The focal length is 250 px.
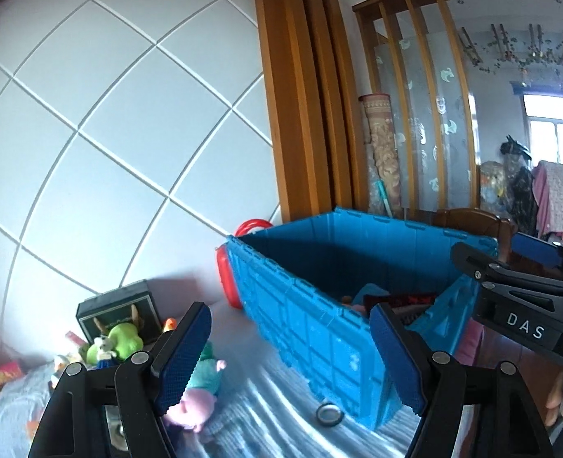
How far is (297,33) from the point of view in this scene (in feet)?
2.847

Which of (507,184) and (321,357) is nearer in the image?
(321,357)

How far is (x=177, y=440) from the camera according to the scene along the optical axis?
0.363m

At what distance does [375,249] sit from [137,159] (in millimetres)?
837

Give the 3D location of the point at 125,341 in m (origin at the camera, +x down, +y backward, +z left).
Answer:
(0.307, -0.562, 0.439)

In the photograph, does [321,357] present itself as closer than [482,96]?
Yes

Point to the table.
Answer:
[262, 442]

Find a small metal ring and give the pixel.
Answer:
[329, 413]

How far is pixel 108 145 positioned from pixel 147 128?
15.2 centimetres

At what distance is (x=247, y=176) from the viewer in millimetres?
1015

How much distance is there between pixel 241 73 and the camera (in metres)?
0.921

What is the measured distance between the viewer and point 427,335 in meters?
0.265

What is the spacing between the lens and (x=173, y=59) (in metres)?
0.746

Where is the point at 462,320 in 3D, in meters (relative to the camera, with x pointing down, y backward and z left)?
(0.187, -0.403, -0.372)

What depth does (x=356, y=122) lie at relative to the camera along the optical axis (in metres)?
1.152

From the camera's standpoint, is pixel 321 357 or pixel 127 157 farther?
pixel 127 157

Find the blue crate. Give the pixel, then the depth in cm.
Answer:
[309, 326], 34.9 cm

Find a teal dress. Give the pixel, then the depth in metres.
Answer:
(196, 383), 0.458 metres

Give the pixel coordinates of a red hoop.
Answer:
(250, 225)

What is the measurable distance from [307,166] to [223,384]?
2.819 feet

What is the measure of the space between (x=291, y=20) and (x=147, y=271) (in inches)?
47.10

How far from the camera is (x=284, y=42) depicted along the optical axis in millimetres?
889
